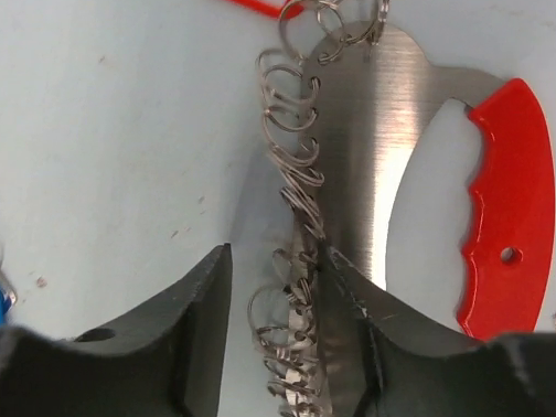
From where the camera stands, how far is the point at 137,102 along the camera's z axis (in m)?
0.154

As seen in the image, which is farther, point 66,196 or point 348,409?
point 66,196

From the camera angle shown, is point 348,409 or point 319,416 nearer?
point 348,409

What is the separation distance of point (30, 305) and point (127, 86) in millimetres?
93

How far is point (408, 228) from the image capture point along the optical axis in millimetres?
154

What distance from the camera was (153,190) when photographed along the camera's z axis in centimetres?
15.8

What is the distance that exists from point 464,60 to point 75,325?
0.567ft

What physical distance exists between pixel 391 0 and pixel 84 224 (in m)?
0.135

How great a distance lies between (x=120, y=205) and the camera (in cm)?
15.9

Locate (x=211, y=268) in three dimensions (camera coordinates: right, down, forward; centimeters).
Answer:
(-1.8, 1.7, 11.9)

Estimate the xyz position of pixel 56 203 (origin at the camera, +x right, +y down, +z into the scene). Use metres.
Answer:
(-0.083, -0.002, 0.161)

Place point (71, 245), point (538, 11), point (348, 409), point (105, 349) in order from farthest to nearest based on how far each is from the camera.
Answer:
point (71, 245), point (538, 11), point (348, 409), point (105, 349)

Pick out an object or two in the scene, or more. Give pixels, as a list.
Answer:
- red band (510, 215)
- keyring (309, 30)

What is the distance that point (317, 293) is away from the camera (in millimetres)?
155

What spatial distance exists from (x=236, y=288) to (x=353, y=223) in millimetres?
49

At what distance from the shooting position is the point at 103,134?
0.512 ft

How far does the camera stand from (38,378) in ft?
0.124

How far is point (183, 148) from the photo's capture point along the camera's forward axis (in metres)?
0.155
